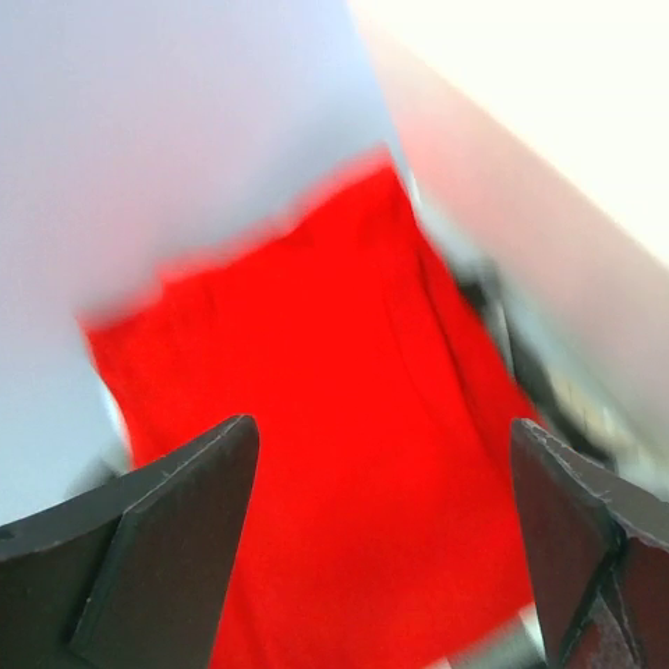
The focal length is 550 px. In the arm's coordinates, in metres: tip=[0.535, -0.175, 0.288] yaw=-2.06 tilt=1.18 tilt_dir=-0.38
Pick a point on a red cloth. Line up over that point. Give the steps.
Red cloth: pixel (379, 560)
Going straight down, the gripper lands at: (461, 472)
Error right in the image ≈ -0.042 m
Error up in the image ≈ -0.043 m
Image right, in the arm's axes = (cos(yaw), sin(yaw)) = (cos(-2.06), sin(-2.06)) = (-0.470, -0.883)
Image up, in the arm's axes = (-sin(yaw), cos(yaw)) = (0.883, -0.470)
Move = error right × image right + error up × image up = -0.042 × (-0.470, -0.883) + (-0.043) × (0.883, -0.470) = (-0.018, 0.057) m
Target = tip + move = (0.535, -0.175) + (-0.018, 0.057) = (0.517, -0.118) m
Distance to move = √((-0.018)² + 0.057²) = 0.060 m
Lined up before moving (within 0.02 m)? 0.060 ≥ 0.02, so no
